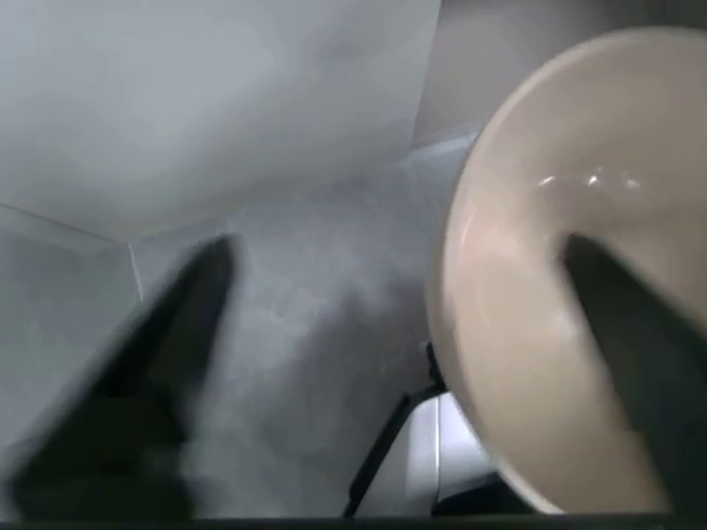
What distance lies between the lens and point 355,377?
0.701 metres

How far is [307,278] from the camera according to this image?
714 mm

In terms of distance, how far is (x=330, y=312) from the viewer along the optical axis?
70.9 centimetres

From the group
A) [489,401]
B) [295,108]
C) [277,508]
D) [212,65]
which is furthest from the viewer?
[277,508]

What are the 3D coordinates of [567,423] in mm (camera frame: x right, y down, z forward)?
(71, 53, 157)

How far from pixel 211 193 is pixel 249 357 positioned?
268 millimetres

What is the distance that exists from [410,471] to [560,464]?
33.7 cm

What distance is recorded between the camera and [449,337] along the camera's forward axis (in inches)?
5.28

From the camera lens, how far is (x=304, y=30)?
0.310 meters

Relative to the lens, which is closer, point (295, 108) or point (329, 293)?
point (295, 108)

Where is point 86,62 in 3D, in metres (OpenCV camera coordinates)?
(-0.150, -0.114, 0.274)

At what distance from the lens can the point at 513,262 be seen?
170mm

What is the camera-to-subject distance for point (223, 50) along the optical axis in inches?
11.96

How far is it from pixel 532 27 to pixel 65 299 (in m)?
0.650

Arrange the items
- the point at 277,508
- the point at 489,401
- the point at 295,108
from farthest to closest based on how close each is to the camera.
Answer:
the point at 277,508 > the point at 295,108 > the point at 489,401

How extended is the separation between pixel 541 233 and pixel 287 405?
1.944 ft

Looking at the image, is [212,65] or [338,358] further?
[338,358]

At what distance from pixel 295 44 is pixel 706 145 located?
25.2cm

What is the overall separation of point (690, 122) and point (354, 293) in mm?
579

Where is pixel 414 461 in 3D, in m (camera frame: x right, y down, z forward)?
(0.059, 0.188, 0.455)

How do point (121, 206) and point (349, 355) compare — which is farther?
point (349, 355)

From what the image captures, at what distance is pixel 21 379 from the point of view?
444 mm

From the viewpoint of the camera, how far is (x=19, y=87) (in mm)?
278
